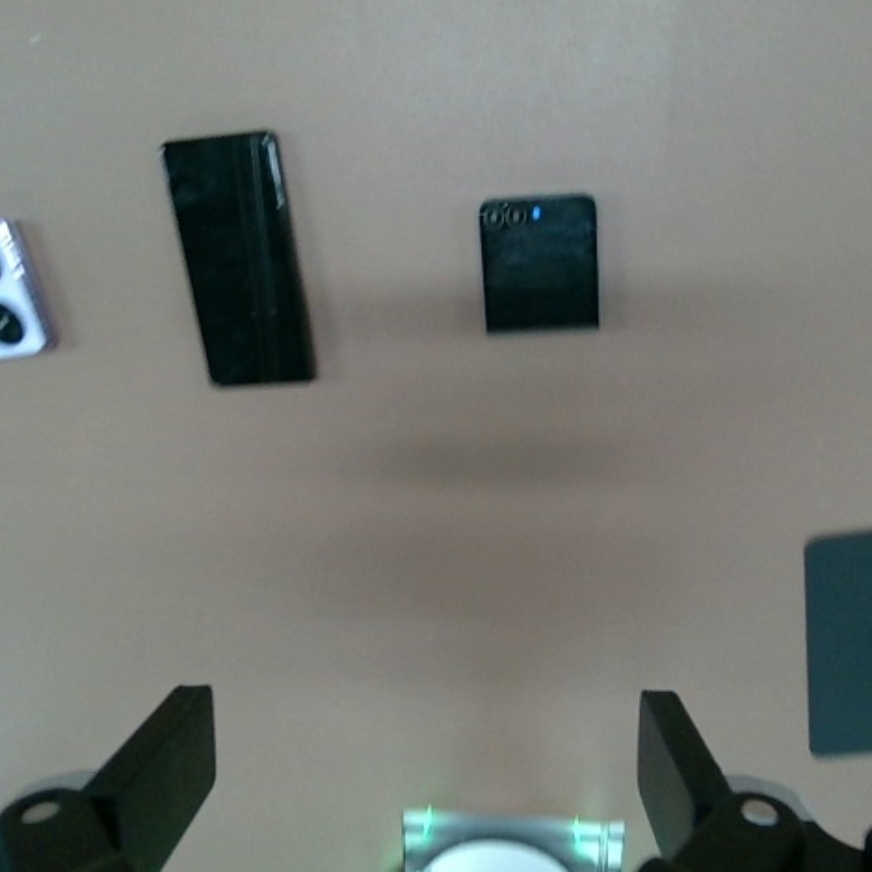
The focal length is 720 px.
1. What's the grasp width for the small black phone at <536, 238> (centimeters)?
around 7.0 centimeters
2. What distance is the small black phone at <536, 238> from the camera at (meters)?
around 0.438 meters
